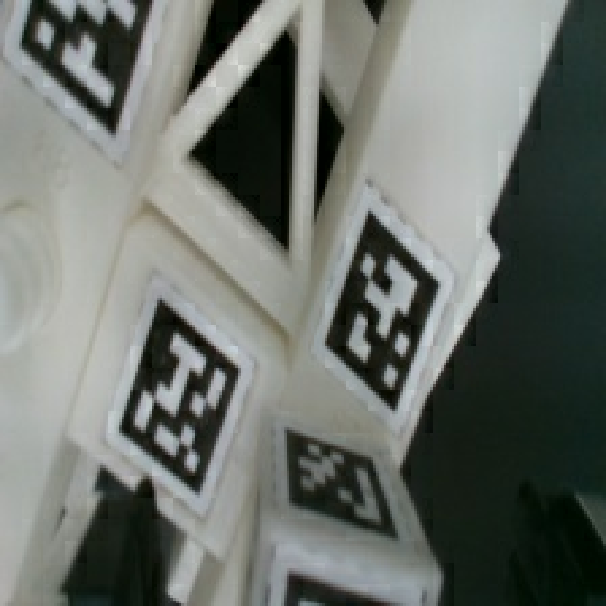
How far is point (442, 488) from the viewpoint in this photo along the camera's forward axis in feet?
0.704

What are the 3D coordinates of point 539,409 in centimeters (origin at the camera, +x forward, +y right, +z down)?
(21.4, 11.6, 3.1)

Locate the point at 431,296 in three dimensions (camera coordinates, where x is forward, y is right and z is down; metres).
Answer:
(0.105, 0.030, 0.000)

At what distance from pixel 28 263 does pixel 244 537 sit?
0.192ft

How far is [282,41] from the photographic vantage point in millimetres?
177

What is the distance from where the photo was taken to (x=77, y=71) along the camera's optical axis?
0.293 ft

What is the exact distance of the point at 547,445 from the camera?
0.715 feet

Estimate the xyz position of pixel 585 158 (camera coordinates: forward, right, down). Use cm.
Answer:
(20.0, 13.0, -3.7)

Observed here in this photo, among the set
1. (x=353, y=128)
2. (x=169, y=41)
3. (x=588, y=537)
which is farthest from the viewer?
(x=353, y=128)

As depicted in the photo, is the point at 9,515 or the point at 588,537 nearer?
the point at 588,537

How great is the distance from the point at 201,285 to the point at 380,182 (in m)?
0.044

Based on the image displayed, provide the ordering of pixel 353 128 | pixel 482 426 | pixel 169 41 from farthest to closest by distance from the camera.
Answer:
1. pixel 482 426
2. pixel 353 128
3. pixel 169 41

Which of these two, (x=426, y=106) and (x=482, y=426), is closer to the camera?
(x=426, y=106)

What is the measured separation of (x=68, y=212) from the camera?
93 mm

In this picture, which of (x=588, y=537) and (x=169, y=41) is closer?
(x=588, y=537)

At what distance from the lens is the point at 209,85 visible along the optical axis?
0.333 feet

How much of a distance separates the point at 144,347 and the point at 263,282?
0.029 metres

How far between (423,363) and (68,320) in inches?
3.27

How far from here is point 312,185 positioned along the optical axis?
10.7 centimetres

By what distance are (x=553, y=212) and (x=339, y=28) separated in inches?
4.53

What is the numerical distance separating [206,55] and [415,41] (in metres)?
0.098

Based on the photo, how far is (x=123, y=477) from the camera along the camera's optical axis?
0.103 meters

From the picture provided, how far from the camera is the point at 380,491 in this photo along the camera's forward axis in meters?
0.090
